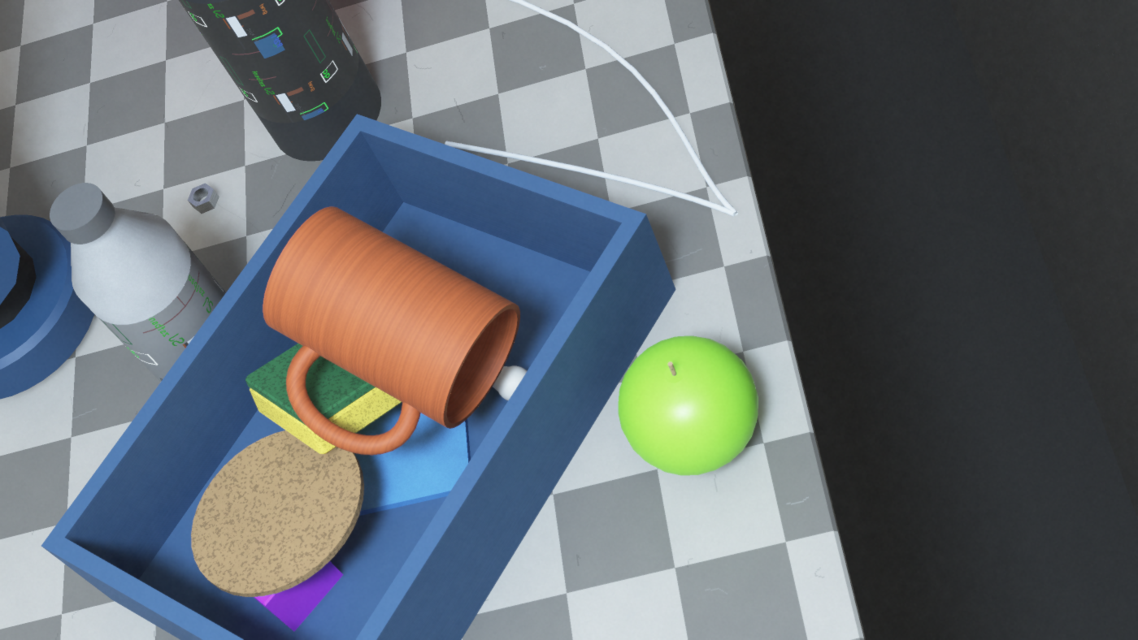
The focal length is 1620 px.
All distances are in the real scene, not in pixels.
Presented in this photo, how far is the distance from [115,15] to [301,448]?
1.480 ft

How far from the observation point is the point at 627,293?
2.839ft

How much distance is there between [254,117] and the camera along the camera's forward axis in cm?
107.4

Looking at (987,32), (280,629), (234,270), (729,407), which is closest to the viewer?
(729,407)

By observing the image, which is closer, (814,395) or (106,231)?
(106,231)

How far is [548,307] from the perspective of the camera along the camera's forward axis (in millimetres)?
927

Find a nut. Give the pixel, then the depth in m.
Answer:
(199,195), 1.045 m

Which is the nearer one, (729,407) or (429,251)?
(729,407)

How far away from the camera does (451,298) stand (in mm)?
807

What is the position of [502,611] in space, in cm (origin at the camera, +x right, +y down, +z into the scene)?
(-3.4, 15.1, 83.8)

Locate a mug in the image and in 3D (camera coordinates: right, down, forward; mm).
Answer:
(385, 326), at (-91, 3, 804)

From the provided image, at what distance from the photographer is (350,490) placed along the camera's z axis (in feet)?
2.758

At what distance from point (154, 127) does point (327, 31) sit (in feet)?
0.606

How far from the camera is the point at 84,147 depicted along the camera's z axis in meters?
1.103

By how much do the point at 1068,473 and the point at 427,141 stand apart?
2.769ft

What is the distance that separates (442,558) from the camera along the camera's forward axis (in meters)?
0.792

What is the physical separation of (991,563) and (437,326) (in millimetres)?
854

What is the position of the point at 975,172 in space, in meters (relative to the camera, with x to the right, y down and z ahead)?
(0.430, -0.156, 1.716)

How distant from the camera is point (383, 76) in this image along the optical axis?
1062mm
